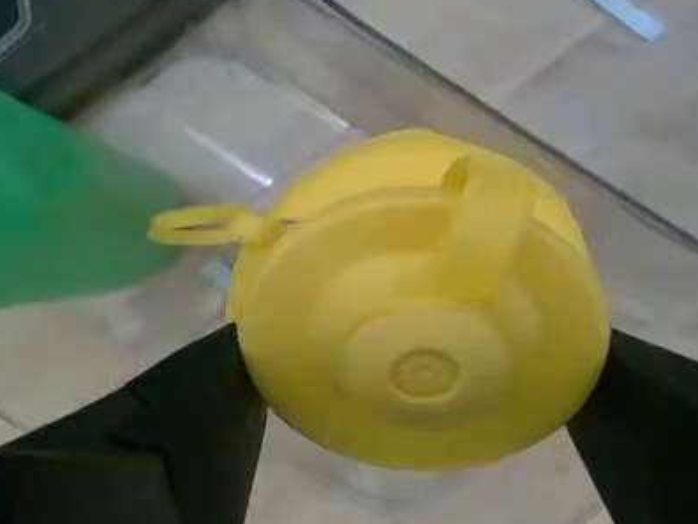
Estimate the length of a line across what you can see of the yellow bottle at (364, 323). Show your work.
Actual size ≈ 5.1 cm
Endpoints: (247, 366), (584, 246)
Size in pixels = √((584 - 247)² + (366 - 246)²) = 358 px
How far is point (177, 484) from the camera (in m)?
0.07
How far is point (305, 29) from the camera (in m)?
0.23
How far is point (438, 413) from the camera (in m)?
0.08
